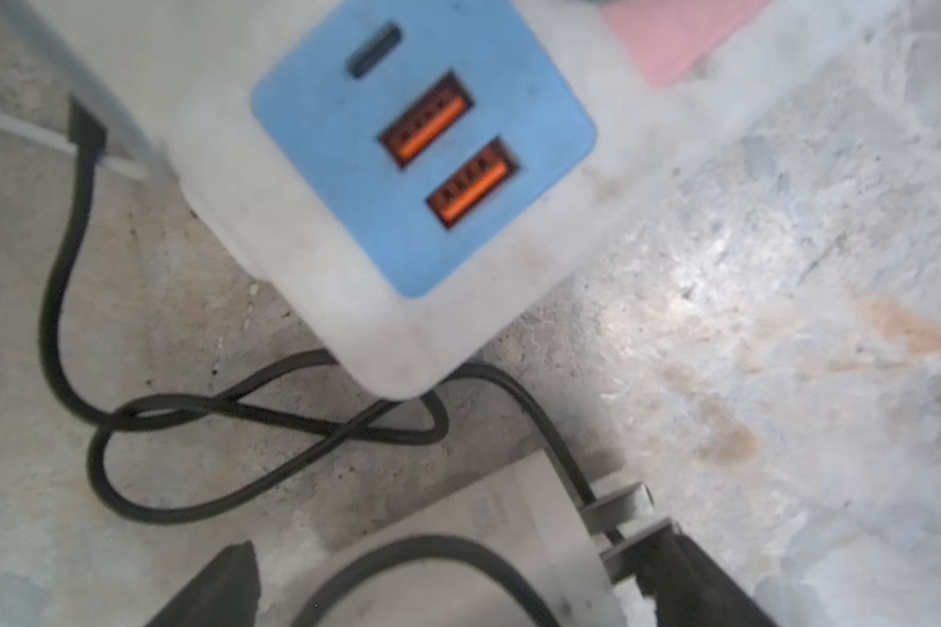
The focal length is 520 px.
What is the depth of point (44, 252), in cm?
10.3
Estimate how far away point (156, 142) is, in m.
0.07
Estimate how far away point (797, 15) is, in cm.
6.6
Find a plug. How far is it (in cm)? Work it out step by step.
Position in the image: (420, 110)
Opposite edges: (318, 196), (526, 23)
Span in pixels = sqrt((526 - 318)^2 + (196 - 23)^2) = 271 px
Actual span: about 3.4 cm
Distance from the camera = focal length * actual span / span in pixels = 520 * 3.4 / 271 = 6.5 cm
